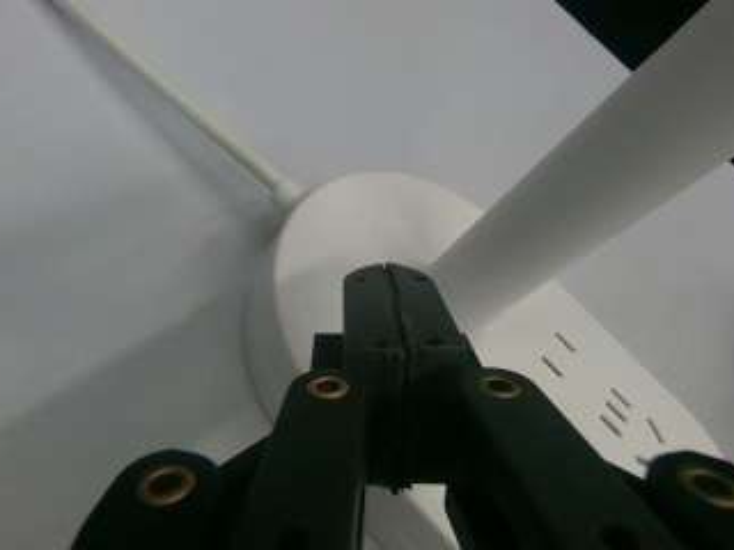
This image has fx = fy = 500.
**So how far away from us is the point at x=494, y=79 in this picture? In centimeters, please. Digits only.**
30.8

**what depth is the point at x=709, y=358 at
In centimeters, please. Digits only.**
25.8

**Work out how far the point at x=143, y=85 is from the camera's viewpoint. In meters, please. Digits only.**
0.175

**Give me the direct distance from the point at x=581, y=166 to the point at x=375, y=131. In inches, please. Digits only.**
5.5

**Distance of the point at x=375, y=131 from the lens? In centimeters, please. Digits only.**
22.5

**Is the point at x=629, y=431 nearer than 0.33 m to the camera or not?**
yes

